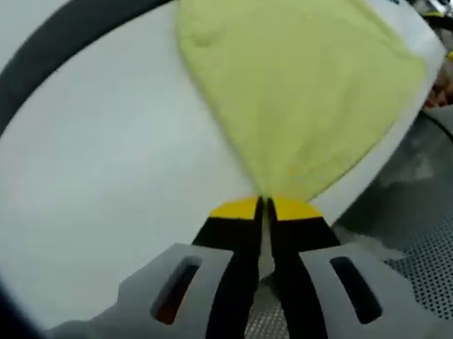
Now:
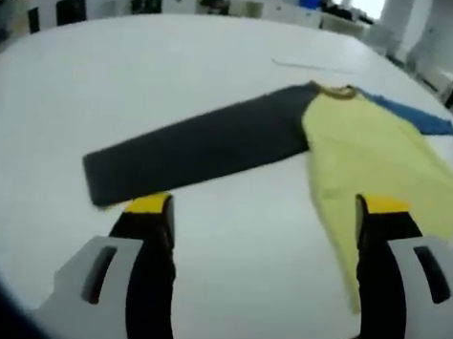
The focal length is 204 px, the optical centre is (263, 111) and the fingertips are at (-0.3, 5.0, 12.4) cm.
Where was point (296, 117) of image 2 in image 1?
out of view
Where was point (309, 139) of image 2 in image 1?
out of view
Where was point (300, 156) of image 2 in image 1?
[167, 5]
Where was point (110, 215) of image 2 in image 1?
out of view
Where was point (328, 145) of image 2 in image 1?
out of view
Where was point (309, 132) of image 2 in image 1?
out of view
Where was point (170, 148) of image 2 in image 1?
[33, 49]
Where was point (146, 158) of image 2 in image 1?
[15, 73]
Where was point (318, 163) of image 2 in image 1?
[185, 7]
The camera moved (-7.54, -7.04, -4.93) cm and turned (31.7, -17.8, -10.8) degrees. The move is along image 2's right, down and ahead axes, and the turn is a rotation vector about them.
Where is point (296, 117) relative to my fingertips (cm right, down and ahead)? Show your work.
Same point in image 1: out of view, so can't triangulate
Depth: about 34.9 cm
Right of the camera: about 5.8 cm
Down from the camera: about 1.1 cm
From the fingertips = (right, down, depth) - fingertips = (5.8, 1.1, 34.9) - (-0.3, 5.0, 12.4) = (6.1, -3.9, 22.5) cm
Between the fingers? no
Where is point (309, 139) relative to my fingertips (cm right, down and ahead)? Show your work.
Same point in image 1: out of view, so can't triangulate
Depth: about 29.8 cm
Right of the camera: about 6.9 cm
Down from the camera: about 4.2 cm
From the fingertips = (right, down, depth) - fingertips = (6.9, 4.2, 29.8) - (-0.3, 5.0, 12.4) = (7.2, -0.8, 17.4) cm
Between the fingers? no
